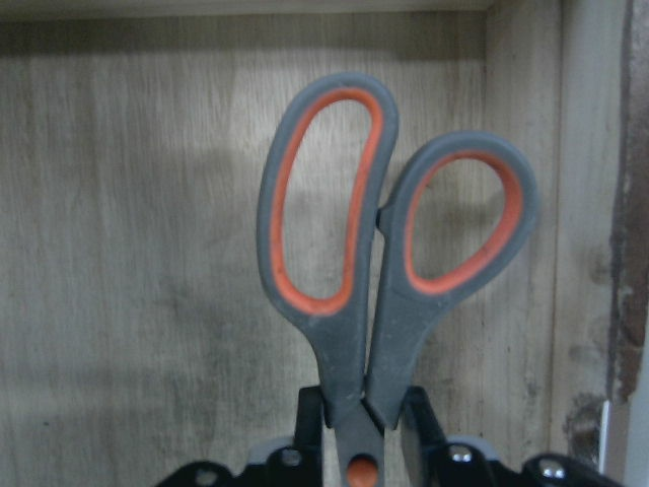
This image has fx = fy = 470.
> how much behind pixel (590, 129) is pixel (12, 440)
Report lengths in cm.
Roughly 5.6 cm
> What is the depth value of pixel (405, 453)? Report lengths in cm.
Roughly 15.6 cm
> Range to pixel (195, 195)? Report lengths in cm.
Roughly 18.4 cm
> What distance is pixel (580, 306) from the camera at? Report lengths in cm.
Roughly 14.8 cm
> the depth at pixel (539, 375)? Report lengths in cm.
Roughly 16.9 cm
